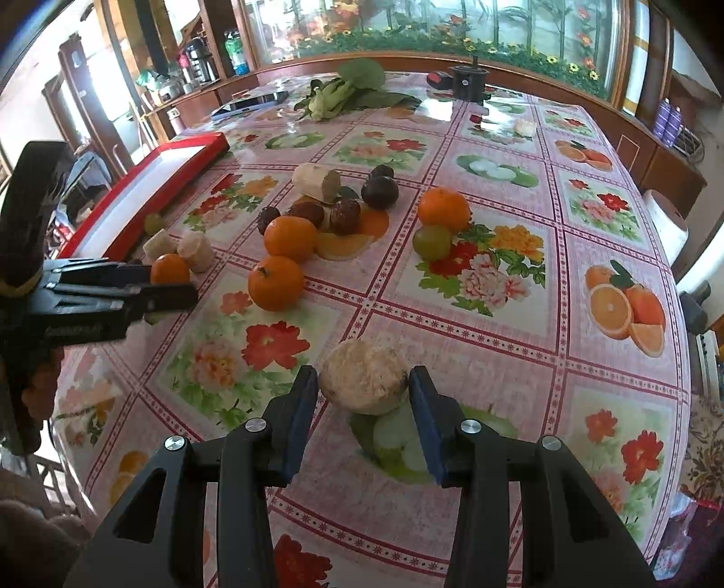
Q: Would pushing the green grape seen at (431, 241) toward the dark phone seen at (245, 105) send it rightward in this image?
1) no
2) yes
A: 1
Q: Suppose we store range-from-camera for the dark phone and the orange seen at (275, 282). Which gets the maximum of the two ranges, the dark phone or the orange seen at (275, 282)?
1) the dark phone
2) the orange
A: 1
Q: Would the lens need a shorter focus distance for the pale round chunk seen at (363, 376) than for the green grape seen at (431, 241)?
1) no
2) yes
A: 2
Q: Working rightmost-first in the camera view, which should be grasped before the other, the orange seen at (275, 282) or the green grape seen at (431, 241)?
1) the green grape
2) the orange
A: 1
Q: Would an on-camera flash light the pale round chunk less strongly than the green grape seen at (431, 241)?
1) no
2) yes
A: 1
